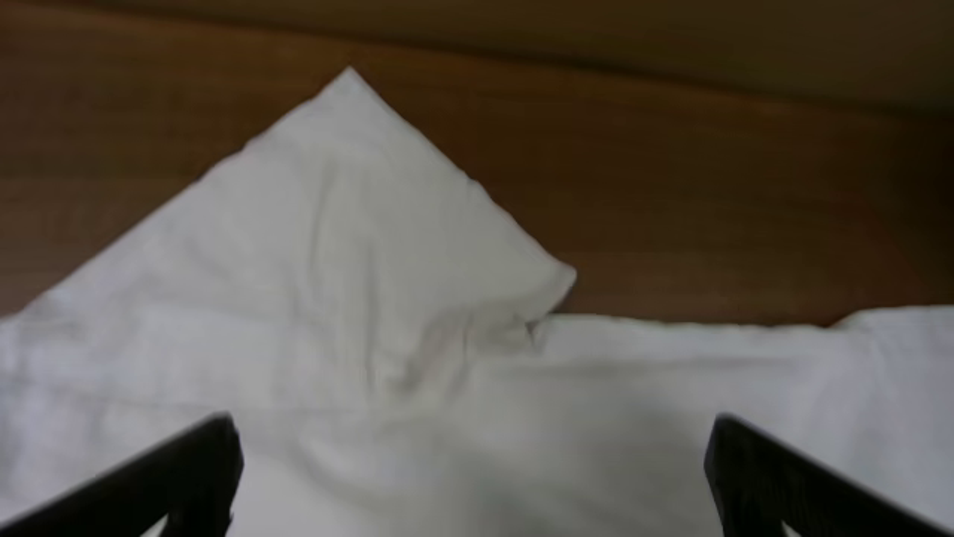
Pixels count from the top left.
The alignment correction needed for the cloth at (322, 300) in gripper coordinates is 7.8 centimetres to the left and 4.8 centimetres down.
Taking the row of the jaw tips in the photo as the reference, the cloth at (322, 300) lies above it.
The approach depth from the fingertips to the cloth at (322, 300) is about 14.0 centimetres.
